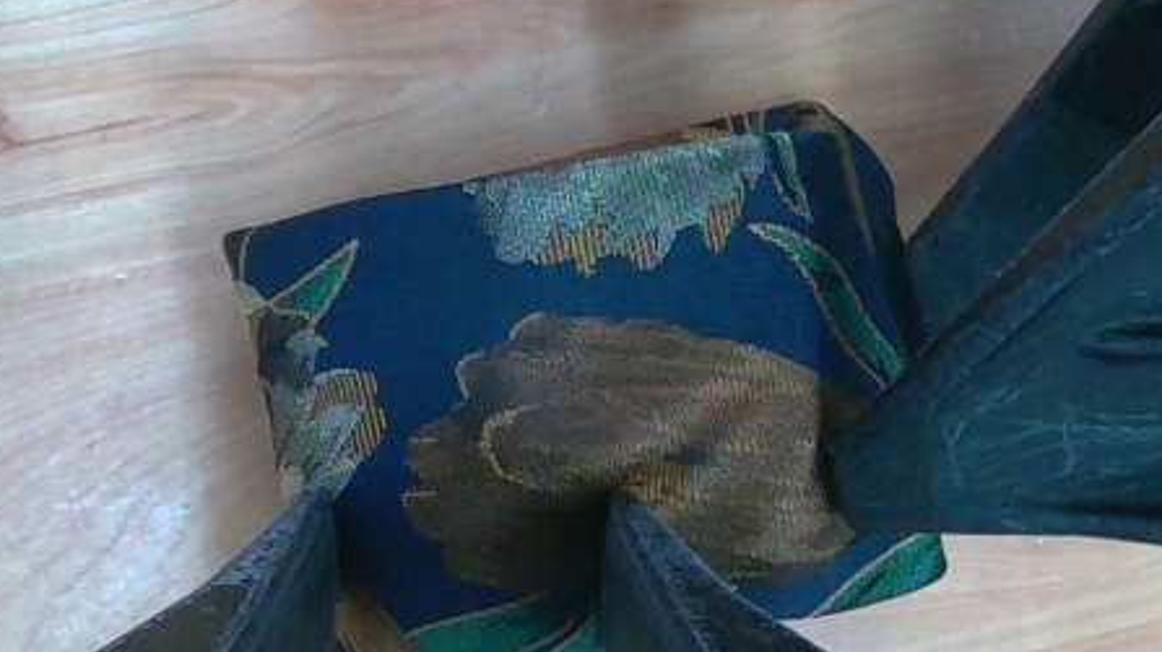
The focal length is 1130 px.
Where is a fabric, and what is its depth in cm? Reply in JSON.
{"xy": [555, 336], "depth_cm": 14.0}
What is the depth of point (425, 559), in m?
0.143
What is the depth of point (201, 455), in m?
0.186
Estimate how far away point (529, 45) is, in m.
0.191
